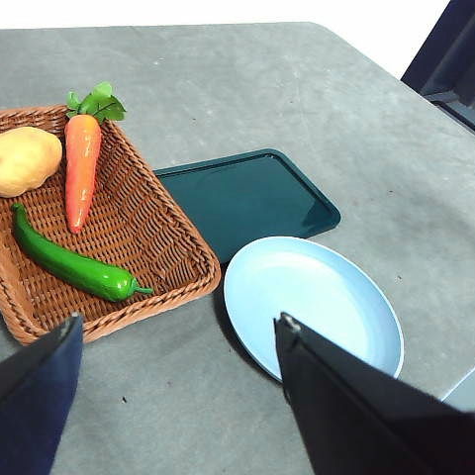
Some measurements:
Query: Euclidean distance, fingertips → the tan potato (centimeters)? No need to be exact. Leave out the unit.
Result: 37
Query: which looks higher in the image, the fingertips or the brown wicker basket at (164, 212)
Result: The brown wicker basket at (164, 212).
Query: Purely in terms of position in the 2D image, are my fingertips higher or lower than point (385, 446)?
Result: Higher.
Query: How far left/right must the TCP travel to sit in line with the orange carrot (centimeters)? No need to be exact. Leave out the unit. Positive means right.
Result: -11
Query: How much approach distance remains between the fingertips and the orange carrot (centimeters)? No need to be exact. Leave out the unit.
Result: 36
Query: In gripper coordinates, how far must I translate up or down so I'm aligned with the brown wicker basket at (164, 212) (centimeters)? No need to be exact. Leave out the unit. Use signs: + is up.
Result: -6
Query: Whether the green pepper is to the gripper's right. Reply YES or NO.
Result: NO.
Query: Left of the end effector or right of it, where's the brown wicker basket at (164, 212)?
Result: left
